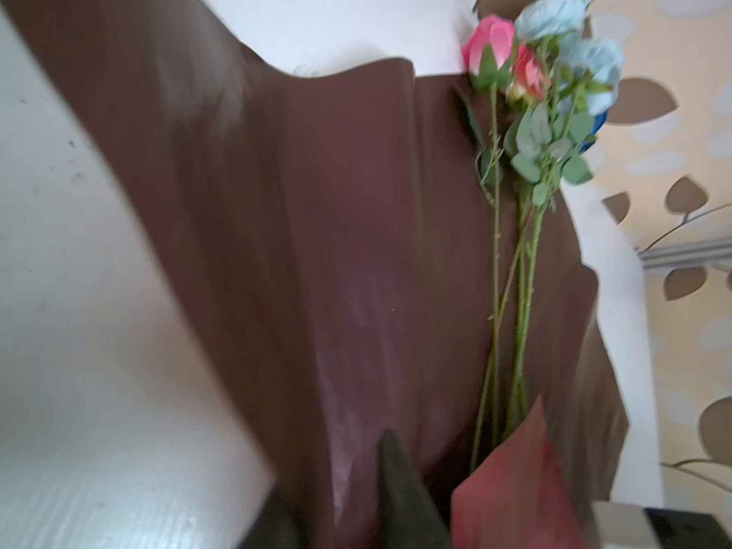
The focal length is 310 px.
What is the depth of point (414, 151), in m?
0.26
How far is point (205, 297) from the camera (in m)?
0.15
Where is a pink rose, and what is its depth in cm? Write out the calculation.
Position in the image: (493, 33)
Endpoints: (472, 34), (507, 59)
Size in the image = √((507 - 472)² + (59 - 34)²) = 43 px
Real size ≈ 4.4 cm
Depth = focal length · real size / size in the image = 310 · 4.4 / 43 = 31.7 cm
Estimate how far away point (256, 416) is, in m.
0.15
